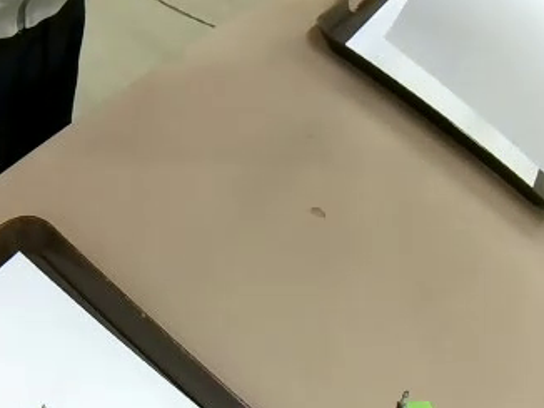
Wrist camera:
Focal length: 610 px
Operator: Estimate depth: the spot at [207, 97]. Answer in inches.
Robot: 25.3 in
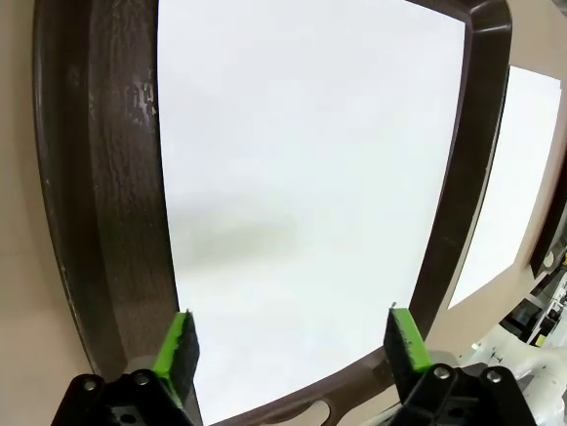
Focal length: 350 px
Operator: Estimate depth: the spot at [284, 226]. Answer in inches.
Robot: 7.5 in
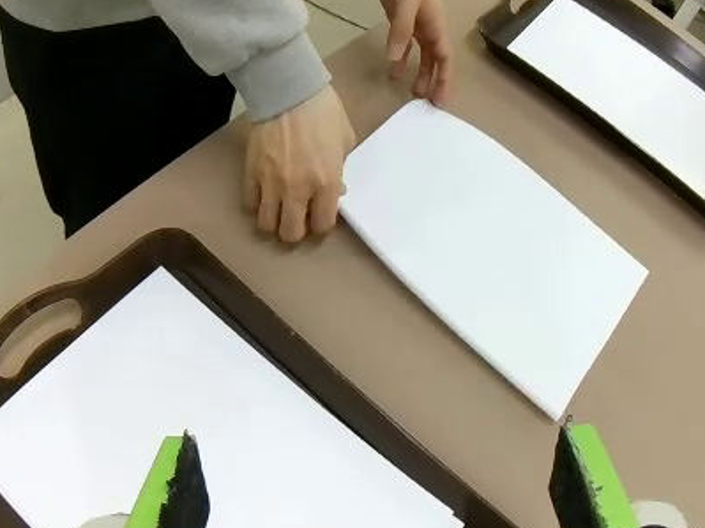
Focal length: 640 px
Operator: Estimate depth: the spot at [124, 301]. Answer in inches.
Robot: 18.8 in
